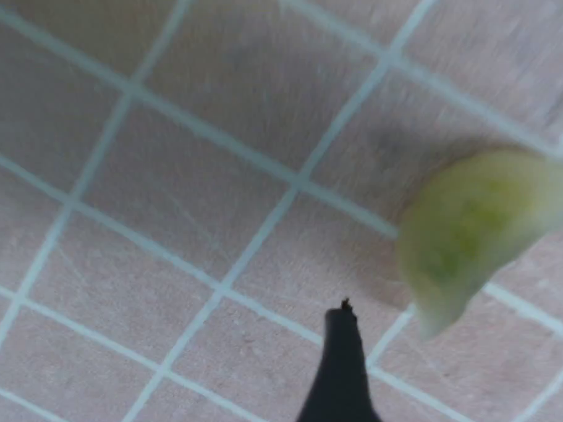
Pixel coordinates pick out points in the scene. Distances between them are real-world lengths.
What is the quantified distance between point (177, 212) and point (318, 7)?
2.59 inches

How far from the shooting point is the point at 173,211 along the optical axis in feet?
0.514

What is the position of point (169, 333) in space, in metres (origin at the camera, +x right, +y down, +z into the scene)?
(-0.035, 0.038, 0.172)

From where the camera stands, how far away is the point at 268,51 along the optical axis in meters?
0.141

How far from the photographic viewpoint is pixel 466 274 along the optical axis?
15.3 centimetres

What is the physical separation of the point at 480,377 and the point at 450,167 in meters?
0.068

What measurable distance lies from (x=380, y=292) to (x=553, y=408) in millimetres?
66

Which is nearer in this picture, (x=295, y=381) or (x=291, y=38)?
(x=291, y=38)

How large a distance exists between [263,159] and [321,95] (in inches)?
0.89

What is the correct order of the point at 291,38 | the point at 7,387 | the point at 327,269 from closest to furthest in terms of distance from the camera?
the point at 291,38
the point at 327,269
the point at 7,387

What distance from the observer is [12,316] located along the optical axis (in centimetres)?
17.3

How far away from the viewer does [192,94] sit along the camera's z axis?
0.476 feet

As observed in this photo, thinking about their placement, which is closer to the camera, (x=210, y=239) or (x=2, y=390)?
(x=210, y=239)

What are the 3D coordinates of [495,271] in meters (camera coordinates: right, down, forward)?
(0.059, 0.017, 0.157)

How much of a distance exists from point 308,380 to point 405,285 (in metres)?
0.044

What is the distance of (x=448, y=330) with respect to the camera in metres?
0.167

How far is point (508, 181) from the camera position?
146 mm

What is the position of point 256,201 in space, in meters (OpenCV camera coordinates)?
(-0.007, -0.003, 0.155)

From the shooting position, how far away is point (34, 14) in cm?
14.0

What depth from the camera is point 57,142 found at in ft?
0.496

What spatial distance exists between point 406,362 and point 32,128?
127 mm

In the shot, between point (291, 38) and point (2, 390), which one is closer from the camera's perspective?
point (291, 38)

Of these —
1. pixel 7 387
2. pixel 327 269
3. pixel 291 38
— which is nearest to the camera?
pixel 291 38
